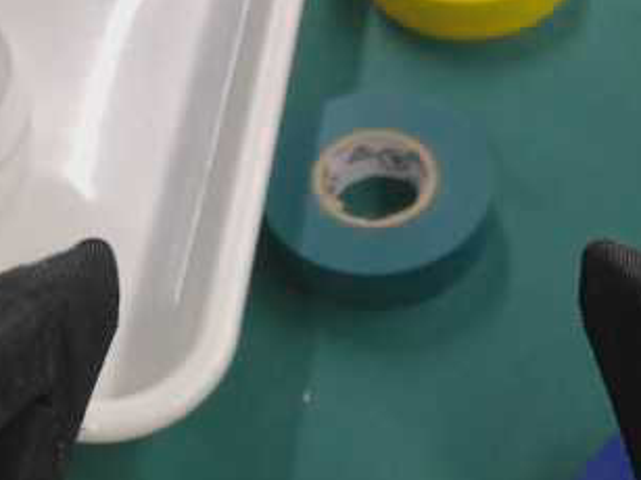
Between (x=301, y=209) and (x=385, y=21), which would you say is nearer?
(x=301, y=209)

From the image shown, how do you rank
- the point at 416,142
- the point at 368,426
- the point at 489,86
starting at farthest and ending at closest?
the point at 489,86, the point at 416,142, the point at 368,426

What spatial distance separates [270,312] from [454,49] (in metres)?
0.122

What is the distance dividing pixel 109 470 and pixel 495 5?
0.659 feet

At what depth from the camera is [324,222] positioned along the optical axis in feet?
1.279

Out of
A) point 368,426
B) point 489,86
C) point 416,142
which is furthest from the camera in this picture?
point 489,86

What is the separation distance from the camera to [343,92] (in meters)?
0.445

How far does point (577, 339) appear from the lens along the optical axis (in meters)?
0.382

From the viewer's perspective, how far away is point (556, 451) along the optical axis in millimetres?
360

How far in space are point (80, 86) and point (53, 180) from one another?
0.136 feet

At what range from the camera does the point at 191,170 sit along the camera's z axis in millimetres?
428

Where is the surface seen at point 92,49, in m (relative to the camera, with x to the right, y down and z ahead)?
(-0.079, -0.067, 0.464)

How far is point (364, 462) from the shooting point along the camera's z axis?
0.362m

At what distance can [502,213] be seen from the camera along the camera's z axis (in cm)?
41.0

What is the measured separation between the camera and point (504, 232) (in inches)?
15.99

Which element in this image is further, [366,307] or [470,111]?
[470,111]

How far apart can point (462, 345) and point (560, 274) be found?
0.039 m

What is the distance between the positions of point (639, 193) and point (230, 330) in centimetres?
14.7

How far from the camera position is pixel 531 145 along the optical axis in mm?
426

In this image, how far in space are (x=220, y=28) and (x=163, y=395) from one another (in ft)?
0.594

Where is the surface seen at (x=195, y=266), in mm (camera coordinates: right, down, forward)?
(-38, 8, 400)

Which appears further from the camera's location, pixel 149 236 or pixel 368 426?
pixel 149 236

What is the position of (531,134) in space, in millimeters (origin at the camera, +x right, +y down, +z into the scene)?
(68, -34, 429)
